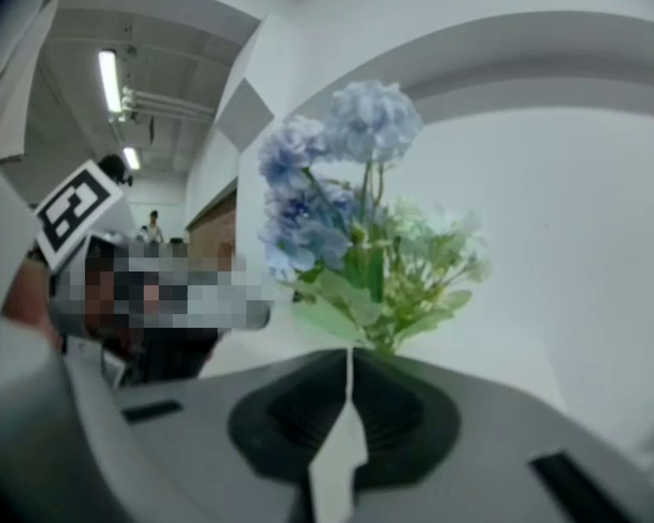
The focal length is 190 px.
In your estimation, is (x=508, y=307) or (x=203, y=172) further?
(x=203, y=172)

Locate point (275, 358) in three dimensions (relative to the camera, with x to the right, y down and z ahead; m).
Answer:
(-0.108, 0.199, 0.363)

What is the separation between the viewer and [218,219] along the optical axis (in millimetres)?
2058

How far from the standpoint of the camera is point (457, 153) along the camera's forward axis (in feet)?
1.207

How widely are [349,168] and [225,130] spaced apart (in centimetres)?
73.9

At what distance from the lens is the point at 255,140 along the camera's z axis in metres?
0.763

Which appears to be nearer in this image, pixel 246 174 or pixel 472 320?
pixel 472 320

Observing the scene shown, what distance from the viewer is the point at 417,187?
1.495 feet

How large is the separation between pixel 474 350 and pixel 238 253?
1.009m

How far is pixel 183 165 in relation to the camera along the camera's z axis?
3882 millimetres

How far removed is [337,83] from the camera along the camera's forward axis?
1.453 ft

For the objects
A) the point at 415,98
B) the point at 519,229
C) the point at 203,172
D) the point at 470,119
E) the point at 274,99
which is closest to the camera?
the point at 519,229

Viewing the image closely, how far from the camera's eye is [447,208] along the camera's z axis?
40.3cm

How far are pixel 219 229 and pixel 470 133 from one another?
2311 millimetres

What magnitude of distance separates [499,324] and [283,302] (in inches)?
26.38

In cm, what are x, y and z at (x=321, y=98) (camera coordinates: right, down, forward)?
(-2.8, -54.7, 51.7)

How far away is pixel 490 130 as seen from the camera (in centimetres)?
29.8

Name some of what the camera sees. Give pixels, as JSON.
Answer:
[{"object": "blue flowers", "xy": [372, 124]}]
